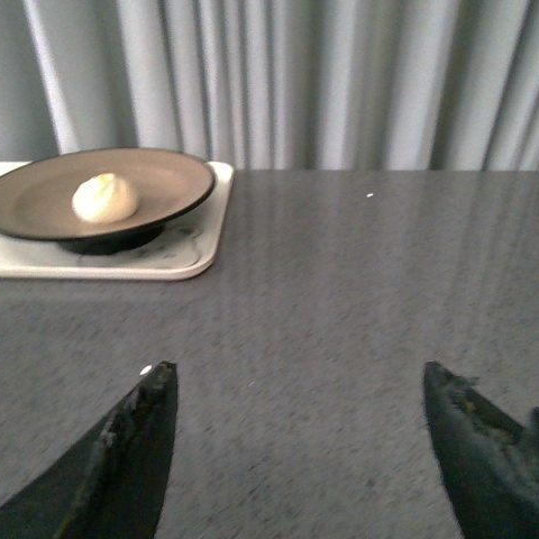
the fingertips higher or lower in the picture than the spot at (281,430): higher
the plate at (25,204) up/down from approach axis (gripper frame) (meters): down 0.092
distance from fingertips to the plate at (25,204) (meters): 0.428
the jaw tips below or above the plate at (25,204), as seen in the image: below
